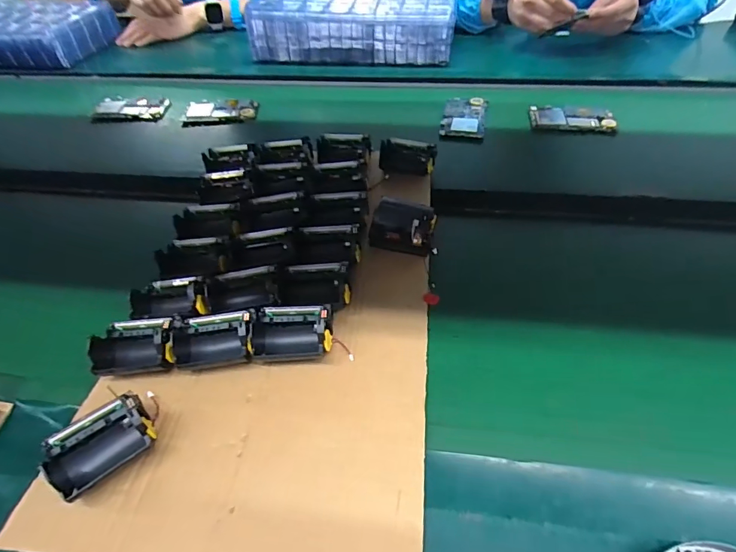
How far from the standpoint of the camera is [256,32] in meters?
0.802

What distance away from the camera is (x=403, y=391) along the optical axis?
0.382 meters

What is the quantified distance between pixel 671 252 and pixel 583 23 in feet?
1.745

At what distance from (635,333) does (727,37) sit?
36.22 inches

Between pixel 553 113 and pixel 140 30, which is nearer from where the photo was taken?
pixel 553 113

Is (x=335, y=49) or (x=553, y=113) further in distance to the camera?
(x=335, y=49)

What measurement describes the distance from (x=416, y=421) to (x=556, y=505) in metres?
0.116

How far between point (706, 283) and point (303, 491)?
0.504 meters

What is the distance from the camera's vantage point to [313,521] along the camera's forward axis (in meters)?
0.314

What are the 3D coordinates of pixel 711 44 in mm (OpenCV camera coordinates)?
(752, -506, 950)

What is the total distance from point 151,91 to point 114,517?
2.323ft

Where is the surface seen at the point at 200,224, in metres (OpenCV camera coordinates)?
(-0.200, -0.061, 0.517)

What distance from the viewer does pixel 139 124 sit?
0.717 m

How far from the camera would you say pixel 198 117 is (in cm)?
71.7

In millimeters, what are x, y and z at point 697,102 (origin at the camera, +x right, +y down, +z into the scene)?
(524, -276, 691)

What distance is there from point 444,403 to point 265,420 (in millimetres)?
154

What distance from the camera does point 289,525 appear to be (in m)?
0.313

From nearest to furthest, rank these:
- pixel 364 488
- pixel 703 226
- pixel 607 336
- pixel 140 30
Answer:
1. pixel 364 488
2. pixel 607 336
3. pixel 703 226
4. pixel 140 30

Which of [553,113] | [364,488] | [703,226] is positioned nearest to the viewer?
[364,488]

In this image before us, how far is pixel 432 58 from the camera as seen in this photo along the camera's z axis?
0.809 metres

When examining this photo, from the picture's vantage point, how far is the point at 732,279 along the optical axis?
50.6cm

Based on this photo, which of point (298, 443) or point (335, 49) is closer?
point (298, 443)

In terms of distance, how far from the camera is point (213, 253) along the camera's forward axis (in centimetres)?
46.1
